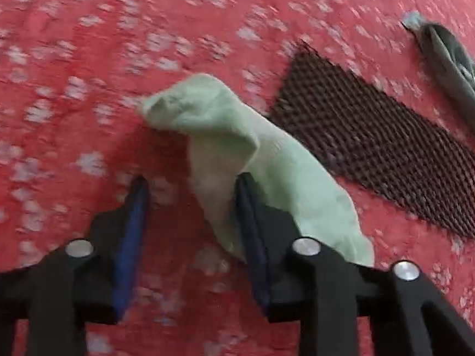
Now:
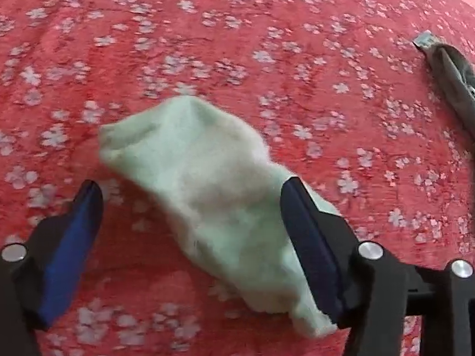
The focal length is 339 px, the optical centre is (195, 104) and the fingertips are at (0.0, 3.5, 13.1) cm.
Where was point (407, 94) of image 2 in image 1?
[396, 71]
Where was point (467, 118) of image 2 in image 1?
[456, 96]
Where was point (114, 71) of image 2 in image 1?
[99, 48]
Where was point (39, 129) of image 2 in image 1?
[24, 106]
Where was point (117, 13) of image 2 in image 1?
out of view
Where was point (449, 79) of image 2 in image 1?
[438, 58]
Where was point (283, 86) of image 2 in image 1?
[268, 62]
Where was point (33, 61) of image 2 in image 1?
[19, 40]
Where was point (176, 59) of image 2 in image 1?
[160, 36]
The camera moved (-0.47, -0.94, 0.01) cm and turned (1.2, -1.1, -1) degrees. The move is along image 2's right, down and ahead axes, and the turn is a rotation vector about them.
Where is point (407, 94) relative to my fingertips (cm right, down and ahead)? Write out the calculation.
Match in image 1: (396, 71)
Lens distortion: too large to triangulate
Depth: about 21.3 cm
Right of the camera: about 15.6 cm
Down from the camera: about -0.8 cm
From the fingertips = (right, down, depth) - fingertips = (15.6, -0.8, 21.3) - (0.0, 3.5, 13.1) = (15.6, -4.3, 8.2) cm
Between the fingers? no
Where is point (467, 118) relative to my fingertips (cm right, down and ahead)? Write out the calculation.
Match in image 1: (456, 96)
Lens distortion: too large to triangulate
Depth: about 19.8 cm
Right of the camera: about 21.0 cm
Down from the camera: about 1.0 cm
From the fingertips = (right, down, depth) - fingertips = (21.0, 1.0, 19.8) - (0.0, 3.5, 13.1) = (21.0, -2.5, 6.7) cm
Between the fingers? no
